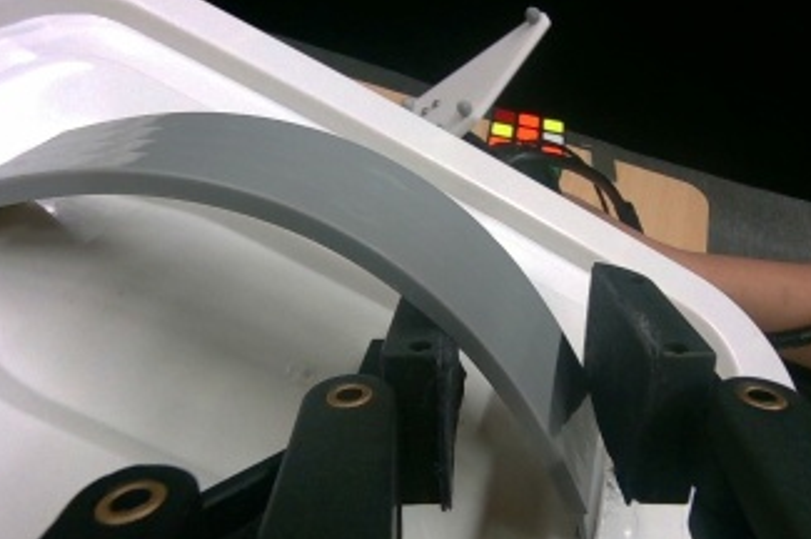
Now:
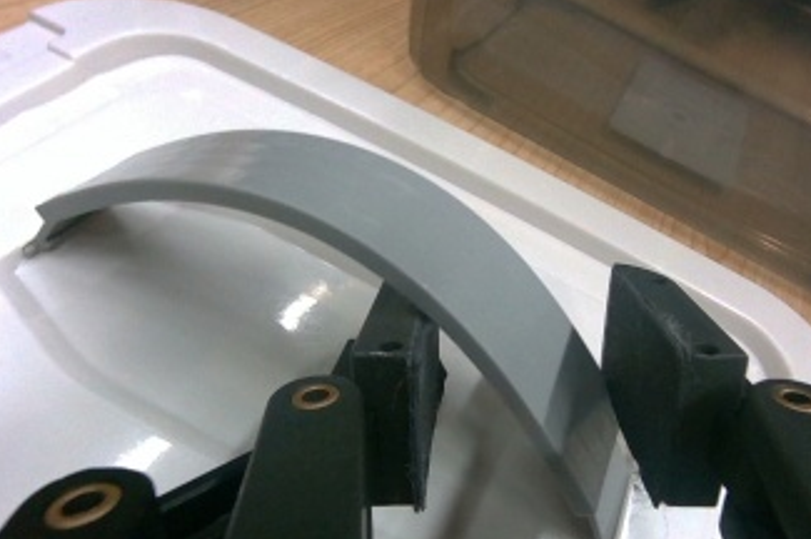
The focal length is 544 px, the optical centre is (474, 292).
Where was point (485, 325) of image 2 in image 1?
moved
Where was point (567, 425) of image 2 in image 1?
on the gripper
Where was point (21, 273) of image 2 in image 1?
out of view
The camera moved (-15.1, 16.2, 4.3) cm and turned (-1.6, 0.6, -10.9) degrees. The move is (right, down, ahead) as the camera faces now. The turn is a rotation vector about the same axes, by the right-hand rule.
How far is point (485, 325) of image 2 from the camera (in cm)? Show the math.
In image 1: it moved, so can't triangulate
Estimated depth ≈ 7.3 cm
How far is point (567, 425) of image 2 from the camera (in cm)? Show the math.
In image 1: it moves with the camera, so can't triangulate
Estimated depth ≈ 8.1 cm
